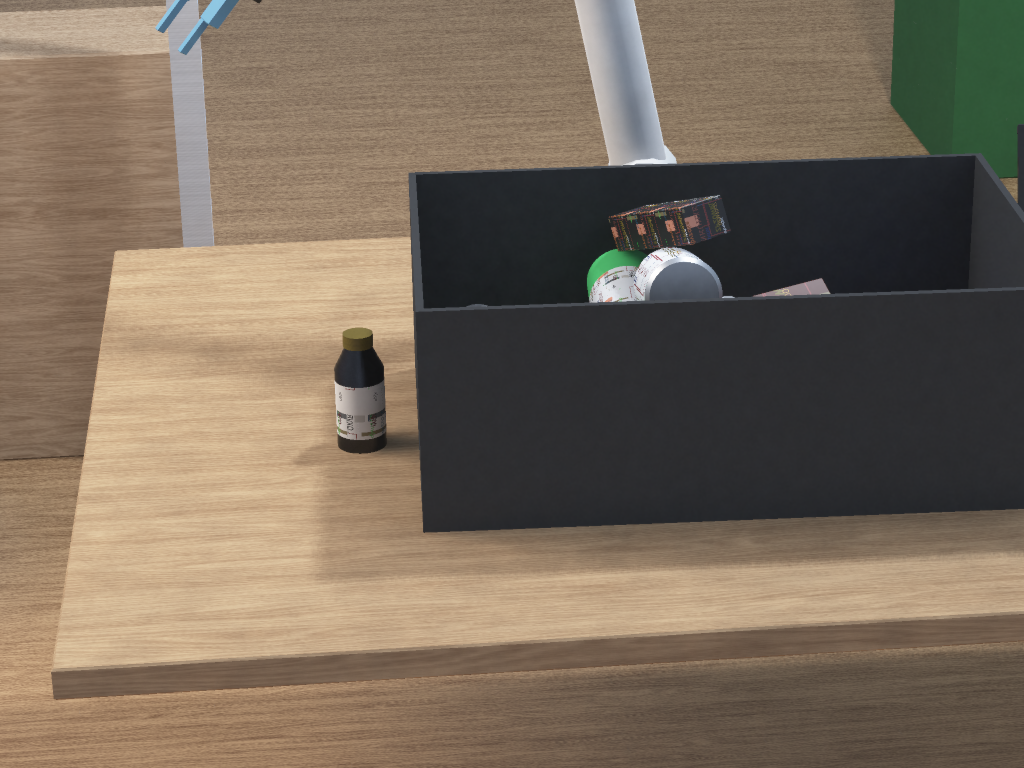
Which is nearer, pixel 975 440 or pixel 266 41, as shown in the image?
pixel 975 440

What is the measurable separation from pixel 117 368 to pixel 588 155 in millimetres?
2781

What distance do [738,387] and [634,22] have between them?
1.845 ft

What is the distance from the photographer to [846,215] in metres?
2.703

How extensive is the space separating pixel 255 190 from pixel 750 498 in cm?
301.9

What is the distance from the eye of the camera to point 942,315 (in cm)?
232.7

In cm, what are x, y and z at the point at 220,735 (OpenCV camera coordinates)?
(-37.0, 44.7, 326.4)

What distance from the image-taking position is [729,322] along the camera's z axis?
2319 millimetres

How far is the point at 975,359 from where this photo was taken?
234.6cm

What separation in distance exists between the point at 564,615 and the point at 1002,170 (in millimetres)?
3225

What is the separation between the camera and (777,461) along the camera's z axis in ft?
7.792

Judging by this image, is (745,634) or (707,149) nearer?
(745,634)

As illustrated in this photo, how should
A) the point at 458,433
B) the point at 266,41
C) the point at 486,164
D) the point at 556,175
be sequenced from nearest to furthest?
the point at 458,433 → the point at 556,175 → the point at 486,164 → the point at 266,41

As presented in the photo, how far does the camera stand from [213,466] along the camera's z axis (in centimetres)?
252.9

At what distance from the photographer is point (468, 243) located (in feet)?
8.834

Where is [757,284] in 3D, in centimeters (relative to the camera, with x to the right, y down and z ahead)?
(26.1, -10.6, 272.8)

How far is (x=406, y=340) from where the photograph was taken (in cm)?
282.6

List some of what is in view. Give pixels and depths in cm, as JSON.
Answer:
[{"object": "bottle", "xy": [360, 394], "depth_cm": 252.5}]
